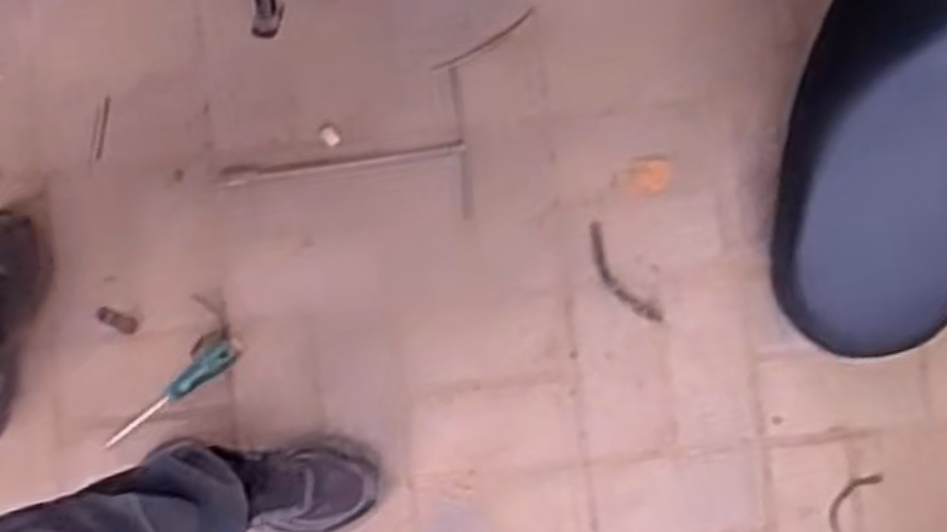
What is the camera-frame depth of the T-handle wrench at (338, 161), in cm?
123.8
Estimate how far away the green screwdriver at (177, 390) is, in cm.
120.8
